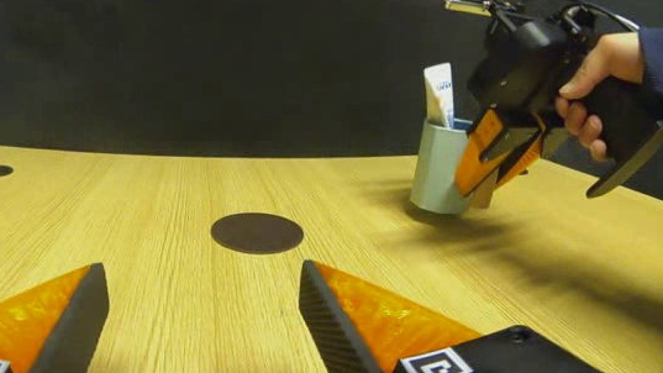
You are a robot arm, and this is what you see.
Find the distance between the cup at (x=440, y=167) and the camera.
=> about 17.4in
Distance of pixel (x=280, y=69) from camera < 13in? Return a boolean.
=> false
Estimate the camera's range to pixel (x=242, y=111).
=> about 24.6in
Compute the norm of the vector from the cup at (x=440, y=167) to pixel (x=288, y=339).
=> about 10.7in
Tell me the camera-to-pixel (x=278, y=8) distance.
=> about 21.9in
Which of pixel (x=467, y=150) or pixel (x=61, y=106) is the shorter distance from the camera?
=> pixel (x=467, y=150)
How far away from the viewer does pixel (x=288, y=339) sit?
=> about 10.4in
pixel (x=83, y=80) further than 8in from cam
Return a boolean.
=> true
